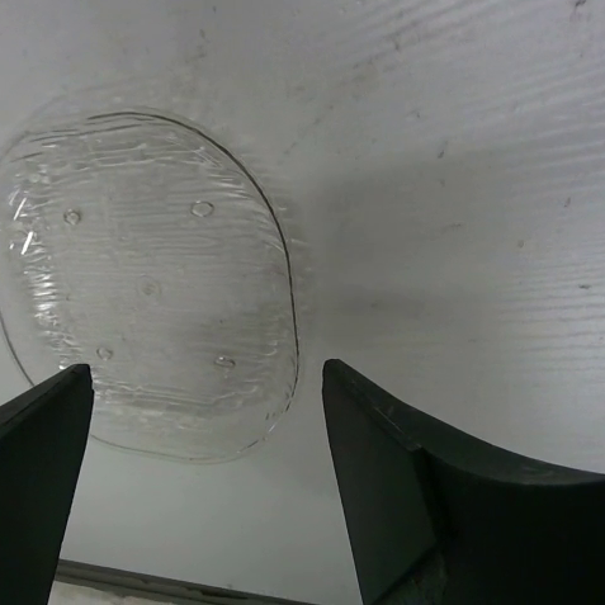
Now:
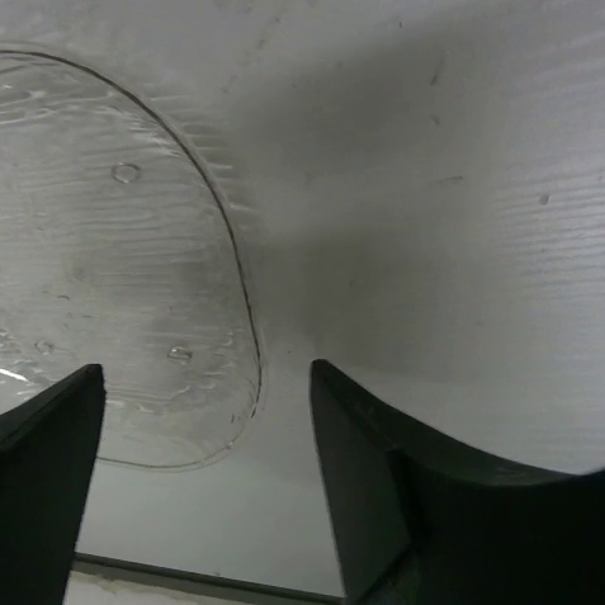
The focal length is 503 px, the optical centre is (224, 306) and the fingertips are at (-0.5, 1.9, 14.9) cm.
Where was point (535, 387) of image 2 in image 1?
[519, 397]
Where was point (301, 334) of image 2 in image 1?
[331, 347]
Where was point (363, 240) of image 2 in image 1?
[386, 272]
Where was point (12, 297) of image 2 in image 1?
[84, 308]
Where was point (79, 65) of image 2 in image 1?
[185, 125]
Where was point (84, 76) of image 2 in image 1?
[185, 134]
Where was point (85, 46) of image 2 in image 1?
[185, 113]
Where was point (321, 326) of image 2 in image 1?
[349, 342]
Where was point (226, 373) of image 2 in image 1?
[265, 380]
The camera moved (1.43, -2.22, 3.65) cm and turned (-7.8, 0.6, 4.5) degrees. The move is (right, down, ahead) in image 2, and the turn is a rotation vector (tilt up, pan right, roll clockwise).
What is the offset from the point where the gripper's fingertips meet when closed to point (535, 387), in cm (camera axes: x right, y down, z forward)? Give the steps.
In image 1: (519, 397)
Lens distortion: small
Without the rotation = (519, 397) rotated by (7.8, -0.6, -4.5) degrees = (512, 305)
Disparity in y = 305 − 387 = -82 px
Pixels from centre = 305 − 306 = -1 px
Depth = (focal length × move down − pixels from centre × move ahead) / disparity = (503 × (-2.22) − (-1) × 3.65) / (-82) = (-1116.66 − (-3.65)) / (-82) = -1113.01 / (-82) = 13.6 cm
Right of the camera = (x − centre x) × depth / focal length = (535 − 224) × 13.6 / 503 = 8.4 cm
Down from the camera = (y − centre y) × depth / focal length = (387 − 306) × 13.6 / 503 = 2.2 cm
From the fingertips = (right, down, depth) − fingertips = (8.4, 2.2, 13.6) − (-0.5, 1.9, 14.9) = (8.9, 0.3, -1.3) cm
Would the fingertips close on that exact spot? no
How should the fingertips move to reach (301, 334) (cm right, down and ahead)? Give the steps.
In image 1: (331, 347)
Lens distortion: small
Without the rotation = (331, 347) rotated by (7.8, -0.6, -4.5) degrees = (326, 270)
Disparity in y = 270 − 334 = -64 px
Pixels from centre = 270 − 306 = -36 px
Depth = (focal length × move down − pixels from centre × move ahead) / disparity = (503 × (-2.22) − (-36) × 3.65) / (-64) = (-1116.66 − (-131.4)) / (-64) = -985.26 / (-64) = 15.4 cm
Right of the camera = (x − centre x) × depth / focal length = (301 − 224) × 15.4 / 503 = 2.4 cm
Down from the camera = (y − centre y) × depth / focal length = (334 − 306) × 15.4 / 503 = 0.9 cm
From the fingertips = (right, down, depth) − fingertips = (2.4, 0.9, 15.4) − (-0.5, 1.9, 14.9) = (2.9, -1.0, 0.5) cm
Would the fingertips close on that exact spot? maybe
